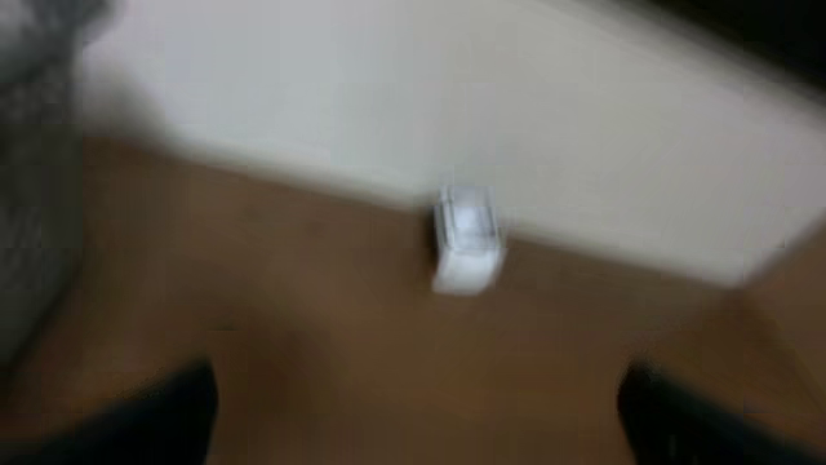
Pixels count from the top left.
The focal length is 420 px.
Query: Is it a move to the right to line the TCP up with the grey basket at (41, 195)?
Result: Nope.
Query: Would the hand remain short of the grey basket at (41, 195) following a 100 mm forward move along its axis?
Result: Yep.
